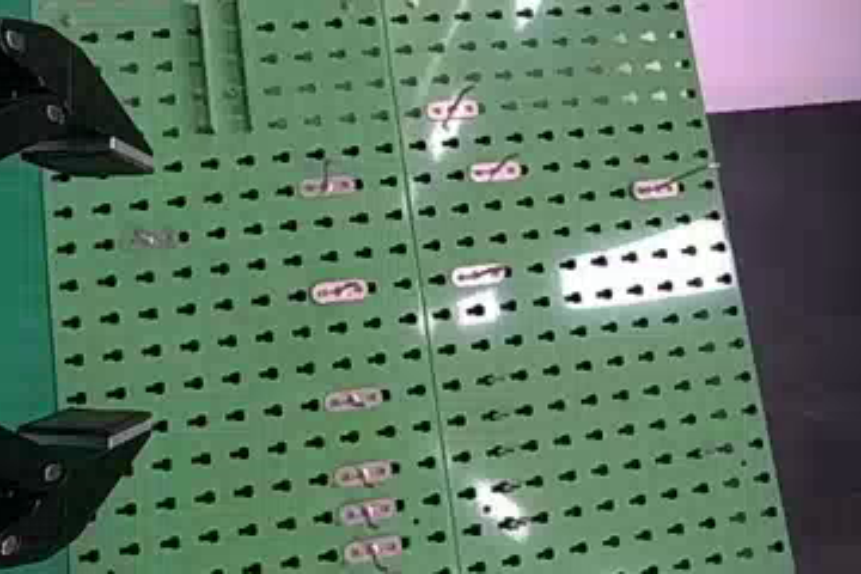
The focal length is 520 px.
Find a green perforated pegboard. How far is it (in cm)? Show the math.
Pixel: (410, 147)
Endpoints: (51, 286), (735, 286)
Apparent span = 735 − 51 = 684 px
Actual span ≈ 97.4 cm
Distance = focal length × actual span ÷ apparent span = 520 × 97.4 ÷ 684 = 74.0 cm
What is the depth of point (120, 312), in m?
0.68
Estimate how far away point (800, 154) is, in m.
1.57
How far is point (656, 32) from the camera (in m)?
0.81
